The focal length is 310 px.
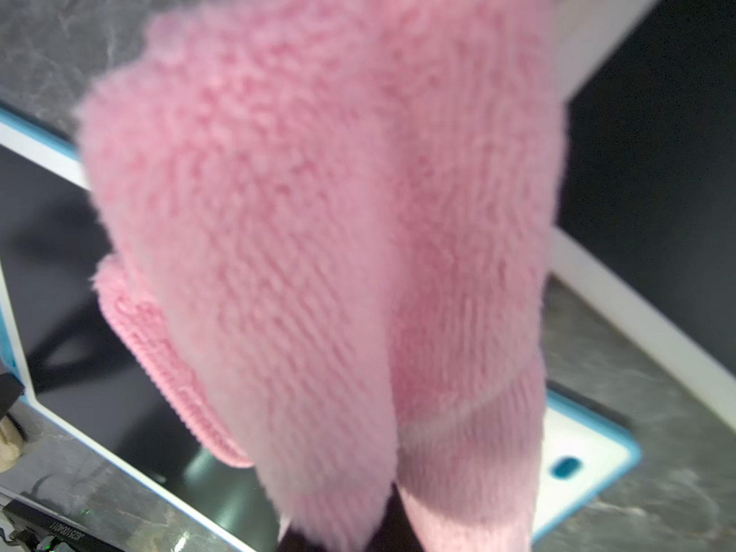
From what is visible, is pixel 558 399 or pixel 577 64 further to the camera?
pixel 558 399

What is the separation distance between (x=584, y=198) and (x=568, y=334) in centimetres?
3.4

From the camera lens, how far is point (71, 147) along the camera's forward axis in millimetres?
100

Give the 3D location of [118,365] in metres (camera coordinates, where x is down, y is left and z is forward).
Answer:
(0.041, 0.123, 0.142)

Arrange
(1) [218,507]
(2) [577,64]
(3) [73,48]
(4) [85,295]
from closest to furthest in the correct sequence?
(2) [577,64], (3) [73,48], (4) [85,295], (1) [218,507]

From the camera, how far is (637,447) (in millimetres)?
96

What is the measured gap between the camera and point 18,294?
14.0cm

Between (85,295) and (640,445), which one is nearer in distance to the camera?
(640,445)

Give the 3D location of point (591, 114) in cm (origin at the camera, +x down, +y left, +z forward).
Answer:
(-3.1, -4.5, 6.7)

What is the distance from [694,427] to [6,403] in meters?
0.314

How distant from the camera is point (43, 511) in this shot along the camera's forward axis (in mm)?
277

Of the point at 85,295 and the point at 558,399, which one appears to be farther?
the point at 85,295

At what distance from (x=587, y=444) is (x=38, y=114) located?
20.7cm

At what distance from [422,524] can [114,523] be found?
287 millimetres

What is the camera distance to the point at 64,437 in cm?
19.7

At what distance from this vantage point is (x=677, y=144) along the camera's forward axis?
0.217 feet

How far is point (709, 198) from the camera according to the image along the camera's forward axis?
0.069 metres

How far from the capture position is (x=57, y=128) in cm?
9.9

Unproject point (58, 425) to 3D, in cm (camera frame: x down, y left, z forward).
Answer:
(9.4, 20.9, 19.2)

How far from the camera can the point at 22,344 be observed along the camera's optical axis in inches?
6.27

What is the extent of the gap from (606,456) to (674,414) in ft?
0.069

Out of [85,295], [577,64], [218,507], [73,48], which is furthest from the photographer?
[218,507]

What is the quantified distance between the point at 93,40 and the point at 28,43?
29 mm
